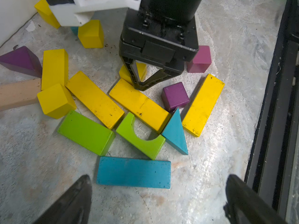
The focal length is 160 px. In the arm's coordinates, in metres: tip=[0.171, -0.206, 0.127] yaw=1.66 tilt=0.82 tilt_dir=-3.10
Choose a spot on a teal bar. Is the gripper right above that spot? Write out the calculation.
Teal bar: pixel (133, 171)
Where the gripper would land: (153, 166)
Error right in the picture ≈ -0.025 m
Error up in the picture ≈ -0.006 m
Picture right, in the arm's axes = (cos(yaw), sin(yaw)) = (cos(1.66), sin(1.66)) = (-0.089, 0.996)
Picture up, in the arm's axes = (-sin(yaw), cos(yaw)) = (-0.996, -0.089)
Move = error right × picture right + error up × picture up = -0.025 × (-0.089, 0.996) + (-0.006) × (-0.996, -0.089) = (0.008, -0.024) m
New position = tip + move = (0.171, -0.206) + (0.008, -0.024) = (0.179, -0.230) m
Distance to move = √(0.008² + (-0.024)²) = 0.025 m
Lined up (within 0.02 m)? 0.025 ≥ 0.02, so no
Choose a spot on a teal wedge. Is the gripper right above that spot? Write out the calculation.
Teal wedge: pixel (175, 134)
Where the gripper would land: (153, 166)
Error right in the picture ≈ 0.027 m
Error up in the picture ≈ 0.035 m
Picture right, in the arm's axes = (cos(yaw), sin(yaw)) = (cos(1.66), sin(1.66)) = (-0.089, 0.996)
Picture up, in the arm's axes = (-sin(yaw), cos(yaw)) = (-0.996, -0.089)
Move = error right × picture right + error up × picture up = 0.027 × (-0.089, 0.996) + 0.035 × (-0.996, -0.089) = (-0.037, 0.024) m
New position = tip + move = (0.171, -0.206) + (-0.037, 0.024) = (0.134, -0.182) m
Distance to move = √((-0.037)² + 0.024²) = 0.044 m
Lined up (within 0.02 m)? 0.044 ≥ 0.02, so no
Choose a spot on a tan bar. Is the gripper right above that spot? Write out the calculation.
Tan bar: pixel (2, 96)
Where the gripper would land: (153, 166)
Error right in the picture ≈ -0.203 m
Error up in the picture ≈ 0.081 m
Picture right, in the arm's axes = (cos(yaw), sin(yaw)) = (cos(1.66), sin(1.66)) = (-0.089, 0.996)
Picture up, in the arm's axes = (-sin(yaw), cos(yaw)) = (-0.996, -0.089)
Move = error right × picture right + error up × picture up = -0.203 × (-0.089, 0.996) + 0.081 × (-0.996, -0.089) = (-0.063, -0.209) m
New position = tip + move = (0.171, -0.206) + (-0.063, -0.209) = (0.108, -0.415) m
Distance to move = √((-0.063)² + (-0.209)²) = 0.218 m
Lined up (within 0.02 m)? 0.218 ≥ 0.02, so no
